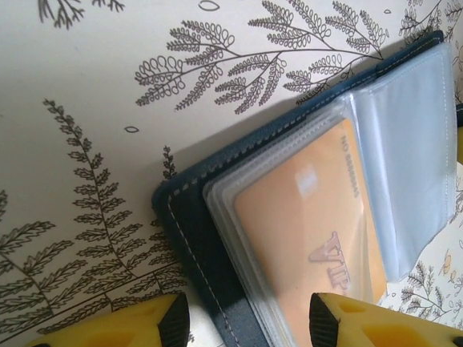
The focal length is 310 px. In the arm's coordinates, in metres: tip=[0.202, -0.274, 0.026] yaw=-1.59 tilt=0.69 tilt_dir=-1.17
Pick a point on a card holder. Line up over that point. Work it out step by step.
Card holder: pixel (179, 206)
Where the gripper would land: (237, 298)
Offset right in the image ≈ -0.018 m
Offset up in the image ≈ 0.033 m
Image right, in the arm's axes = (cos(yaw), sin(yaw)) = (cos(-1.59), sin(-1.59)) = (-0.019, -1.000)
Image up, in the arm's axes = (-sin(yaw), cos(yaw)) = (1.000, -0.019)
Move = offset right · image right + offset up · image up = -0.018 · (-0.019, -1.000) + 0.033 · (1.000, -0.019) = (0.033, 0.017) m
New position = tip + move = (0.202, -0.274) + (0.033, 0.017) = (0.235, -0.257) m
Distance to move = √(0.033² + 0.017²) = 0.037 m
Lined up before the move (within 0.02 m)? 0.037 ≥ 0.02, so no
